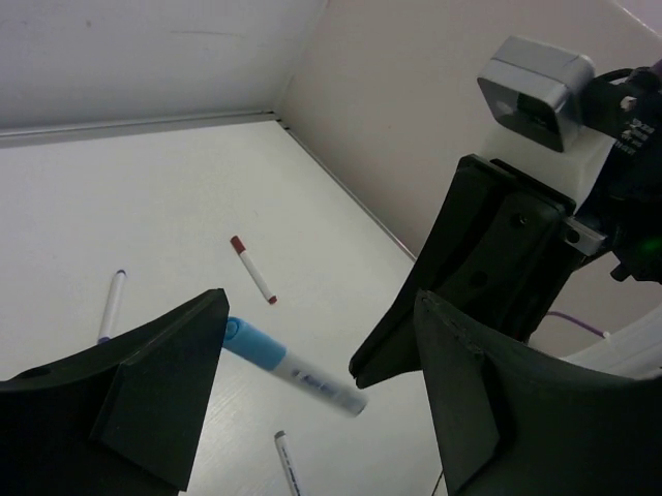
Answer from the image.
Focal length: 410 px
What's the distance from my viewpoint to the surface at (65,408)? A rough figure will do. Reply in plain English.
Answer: Roughly 0.06 m from the viewpoint.
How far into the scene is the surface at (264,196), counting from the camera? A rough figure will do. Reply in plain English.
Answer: 0.74 m or so.
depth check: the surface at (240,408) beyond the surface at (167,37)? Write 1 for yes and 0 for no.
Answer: 0
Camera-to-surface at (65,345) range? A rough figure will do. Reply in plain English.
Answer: That's 0.41 m.
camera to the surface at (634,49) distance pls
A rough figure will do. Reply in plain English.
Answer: Approximately 0.65 m.
